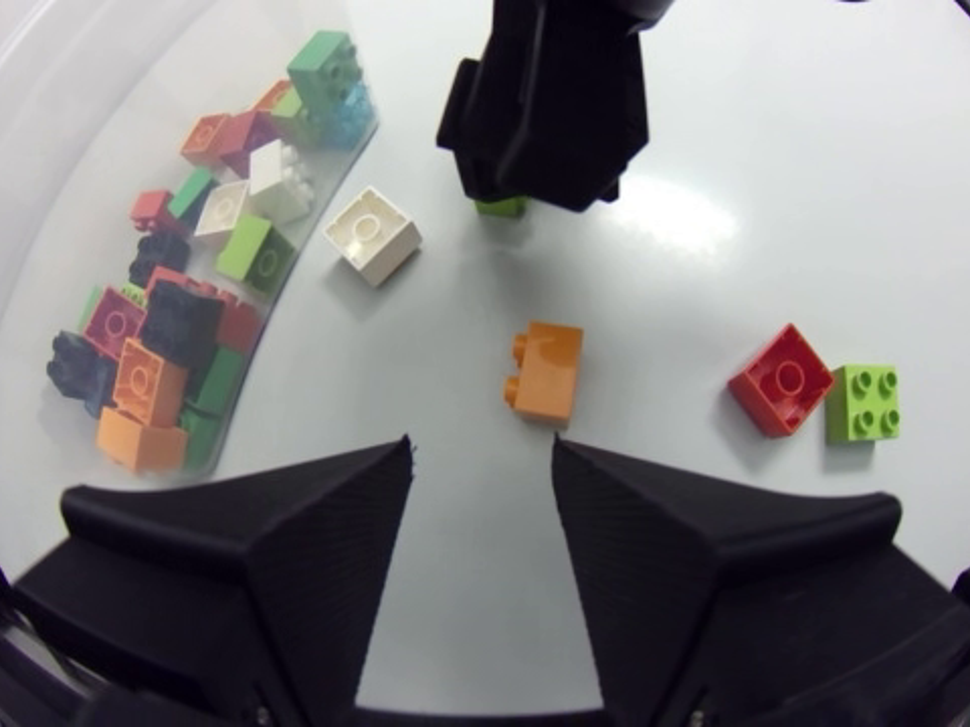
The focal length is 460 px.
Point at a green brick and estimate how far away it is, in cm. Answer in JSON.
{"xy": [863, 406], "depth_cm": 13.6}
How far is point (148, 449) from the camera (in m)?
0.147
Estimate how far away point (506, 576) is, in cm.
16.1
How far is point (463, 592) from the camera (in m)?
0.162
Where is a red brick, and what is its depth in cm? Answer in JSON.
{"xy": [783, 380], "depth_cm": 15.1}
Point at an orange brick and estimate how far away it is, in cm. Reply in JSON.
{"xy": [544, 374], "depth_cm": 15.7}
